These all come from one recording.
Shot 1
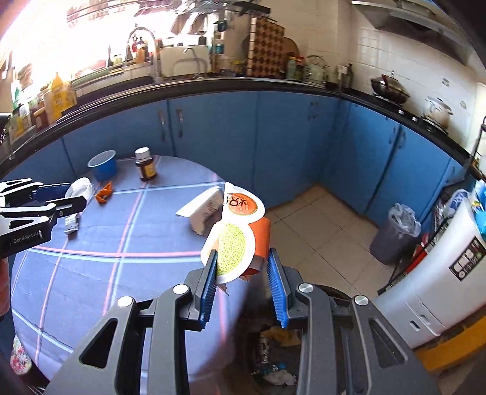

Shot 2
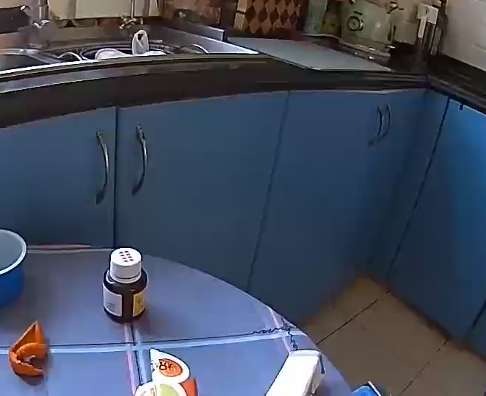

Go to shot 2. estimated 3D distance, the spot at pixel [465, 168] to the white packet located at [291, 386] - 1170 mm
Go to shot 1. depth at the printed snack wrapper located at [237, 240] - 112 mm
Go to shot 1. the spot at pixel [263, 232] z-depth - 117 mm
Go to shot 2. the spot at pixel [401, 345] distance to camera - 1378 mm
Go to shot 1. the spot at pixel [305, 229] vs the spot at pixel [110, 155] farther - the spot at pixel [305, 229]
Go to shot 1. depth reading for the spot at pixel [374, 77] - 1012 mm
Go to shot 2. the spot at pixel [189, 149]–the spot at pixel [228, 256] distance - 303 mm
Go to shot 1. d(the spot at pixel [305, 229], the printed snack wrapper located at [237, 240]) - 1074 mm
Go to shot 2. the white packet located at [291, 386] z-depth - 368 mm
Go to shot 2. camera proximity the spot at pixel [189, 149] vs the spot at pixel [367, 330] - the spot at pixel [189, 149]
